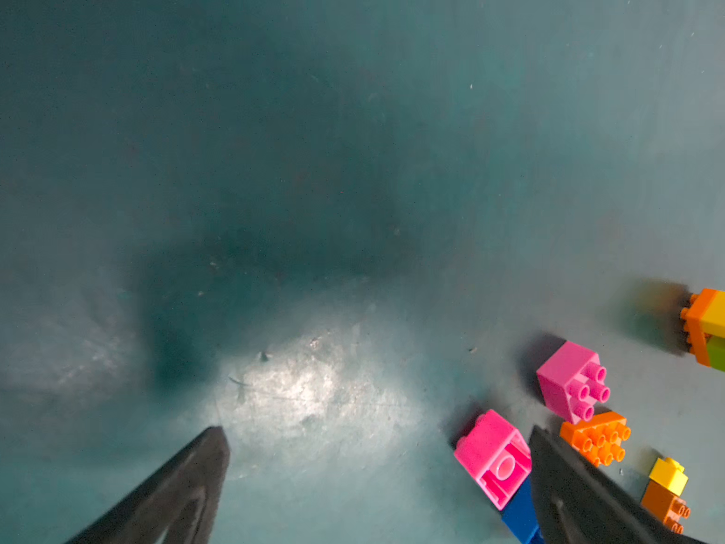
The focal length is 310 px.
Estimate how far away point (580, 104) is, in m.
0.166
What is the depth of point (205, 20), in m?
0.093
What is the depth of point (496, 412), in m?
0.166
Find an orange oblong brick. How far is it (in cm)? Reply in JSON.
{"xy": [595, 438], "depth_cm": 21.0}
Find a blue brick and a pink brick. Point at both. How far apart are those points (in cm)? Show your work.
Blue brick: at (521, 519), depth ≈ 16.4 cm
Pink brick: at (493, 453), depth ≈ 15.2 cm
Gap across the image ≈ 4.4 cm
Depth gap = 16.4 - 15.2 = 1.2 cm
Total distance = √(gap across the image² + depth gap²) = √(4.4² + 1.2²) = 4.6 cm
